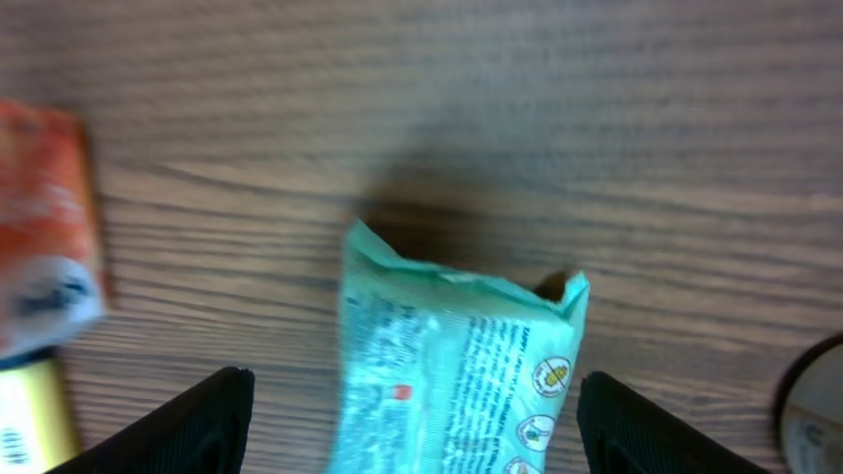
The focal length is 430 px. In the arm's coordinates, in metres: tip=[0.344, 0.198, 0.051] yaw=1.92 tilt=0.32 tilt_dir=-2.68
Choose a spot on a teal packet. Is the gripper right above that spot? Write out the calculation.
Teal packet: at (461, 346)
Spot straight below the gripper: (420, 356)
Error right in the picture ≈ 0.011 m
Error up in the picture ≈ 0.003 m
Picture right, in the arm's axes = (cos(yaw), sin(yaw)) = (cos(1.92), sin(1.92)) = (-0.342, 0.940)
Picture up, in the arm's axes = (-sin(yaw), cos(yaw)) = (-0.940, -0.342)
Move = error right × picture right + error up × picture up = 0.011 × (-0.342, 0.940) + 0.003 × (-0.940, -0.342) = (-0.007, 0.009) m
Goal = tip + move = (0.344, 0.198) + (-0.007, 0.009) = (0.337, 0.207) m
Length of the move = √((-0.007)² + 0.009²) = 0.011 m
Lined up (within 0.02 m)? 0.011 < 0.02, so yes
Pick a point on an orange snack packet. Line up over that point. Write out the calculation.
Orange snack packet: at (50, 256)
Spot straight below the gripper: (420, 356)
Error right in the picture ≈ -0.123 m
Error up in the picture ≈ 0.022 m
Picture right, in the arm's axes = (cos(yaw), sin(yaw)) = (cos(1.92), sin(1.92)) = (-0.342, 0.940)
Picture up, in the arm's axes = (-sin(yaw), cos(yaw)) = (-0.940, -0.342)
Move = error right × picture right + error up × picture up = -0.123 × (-0.342, 0.940) + 0.022 × (-0.940, -0.342) = (0.021, -0.123) m
Goal = tip + move = (0.344, 0.198) + (0.021, -0.123) = (0.365, 0.075) m
Length of the move = √(0.021² + (-0.123)²) = 0.125 m
Lined up to begin with (within 0.02 m)? 0.125 ≥ 0.02, so no
